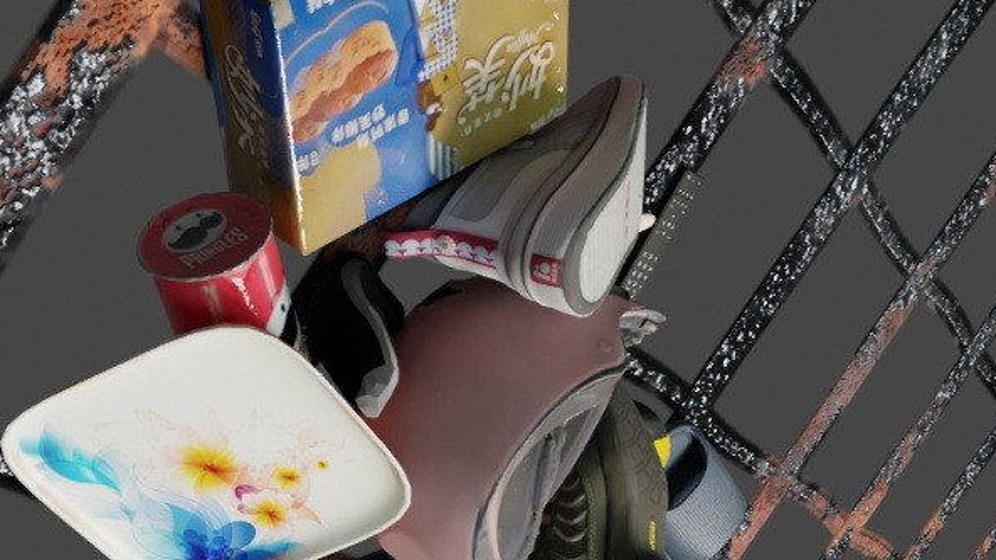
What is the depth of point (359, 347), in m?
0.86
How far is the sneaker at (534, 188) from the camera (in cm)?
95.6
